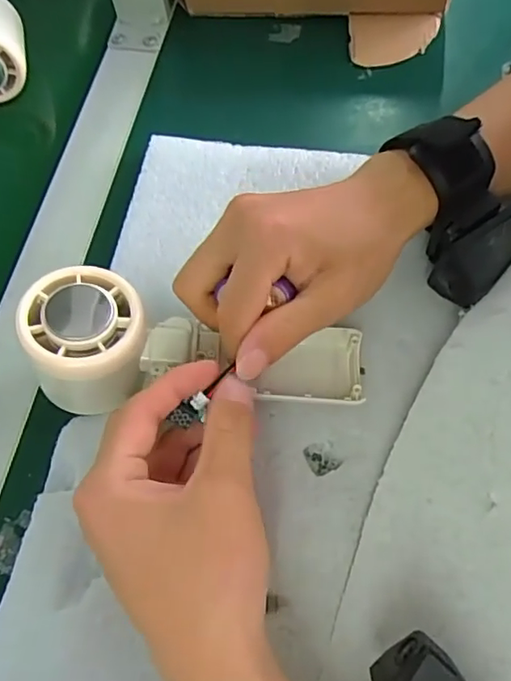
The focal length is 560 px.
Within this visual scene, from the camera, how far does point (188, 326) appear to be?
0.28 m

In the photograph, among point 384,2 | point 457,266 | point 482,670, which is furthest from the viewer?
point 384,2

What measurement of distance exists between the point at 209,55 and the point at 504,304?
0.28 metres

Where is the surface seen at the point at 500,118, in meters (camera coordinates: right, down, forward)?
(0.132, -0.118, 0.299)

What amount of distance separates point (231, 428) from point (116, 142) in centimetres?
25.8

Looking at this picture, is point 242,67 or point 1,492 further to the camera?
point 242,67

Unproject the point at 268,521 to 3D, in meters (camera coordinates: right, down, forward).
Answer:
(0.006, 0.086, 0.266)

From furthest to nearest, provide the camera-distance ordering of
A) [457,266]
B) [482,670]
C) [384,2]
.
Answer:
[384,2]
[457,266]
[482,670]

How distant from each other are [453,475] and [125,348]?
16.1 cm

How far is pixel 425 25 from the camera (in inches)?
16.11

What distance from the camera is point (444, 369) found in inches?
10.80

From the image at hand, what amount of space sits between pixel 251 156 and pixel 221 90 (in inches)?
3.42

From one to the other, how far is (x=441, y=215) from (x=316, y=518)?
0.538 ft

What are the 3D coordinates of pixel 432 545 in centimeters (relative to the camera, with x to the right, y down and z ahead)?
(8.0, 9.2, 24.9)

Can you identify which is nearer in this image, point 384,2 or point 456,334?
point 456,334

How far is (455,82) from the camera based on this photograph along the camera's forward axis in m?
0.40

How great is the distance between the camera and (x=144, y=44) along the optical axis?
0.42 meters

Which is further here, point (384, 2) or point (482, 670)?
point (384, 2)

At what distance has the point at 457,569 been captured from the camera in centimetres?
24.4

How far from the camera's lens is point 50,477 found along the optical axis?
28.4cm

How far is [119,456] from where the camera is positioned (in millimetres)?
218

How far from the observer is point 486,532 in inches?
9.78

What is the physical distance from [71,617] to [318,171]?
10.90 inches
